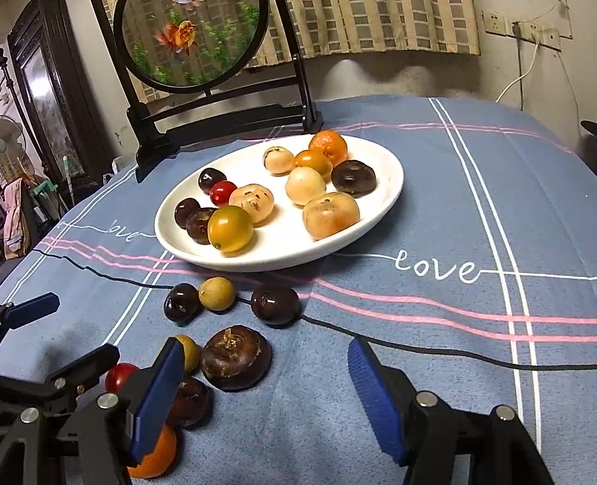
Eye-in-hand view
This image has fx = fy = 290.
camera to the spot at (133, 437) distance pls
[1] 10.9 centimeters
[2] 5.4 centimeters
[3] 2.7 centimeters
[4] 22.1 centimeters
2
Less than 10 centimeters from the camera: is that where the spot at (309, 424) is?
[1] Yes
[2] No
2
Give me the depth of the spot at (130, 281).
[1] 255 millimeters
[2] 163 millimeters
1
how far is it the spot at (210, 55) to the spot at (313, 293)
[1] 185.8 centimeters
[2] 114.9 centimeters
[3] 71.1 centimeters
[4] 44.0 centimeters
4
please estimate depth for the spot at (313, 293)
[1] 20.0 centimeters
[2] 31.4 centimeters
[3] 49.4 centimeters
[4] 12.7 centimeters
1
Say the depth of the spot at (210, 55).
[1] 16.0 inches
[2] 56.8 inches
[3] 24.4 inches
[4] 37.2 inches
1
